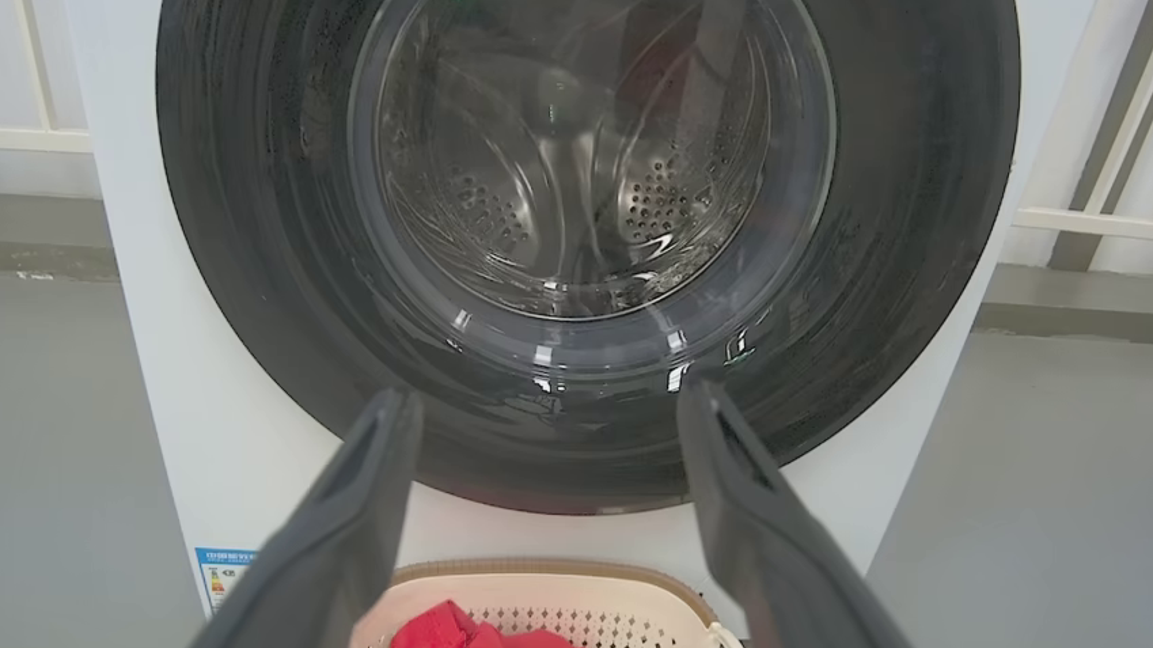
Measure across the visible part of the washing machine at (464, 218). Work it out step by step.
Physical span ≈ 52.4 cm
Endpoints: (109, 218), (1007, 218)
Span in the image = 1007 − 109 = 898 px
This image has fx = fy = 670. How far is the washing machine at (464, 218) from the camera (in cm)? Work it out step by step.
Distance = focal length × physical span / span in the image = 670 × 52.4 / 898 = 39.1 cm
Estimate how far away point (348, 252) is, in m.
0.41
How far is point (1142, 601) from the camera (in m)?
0.71
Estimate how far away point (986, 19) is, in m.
0.33
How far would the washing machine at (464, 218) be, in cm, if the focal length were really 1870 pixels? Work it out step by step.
Distance = focal length × physical span / span in the image = 1870 × 52.4 / 898 = 109.1 cm
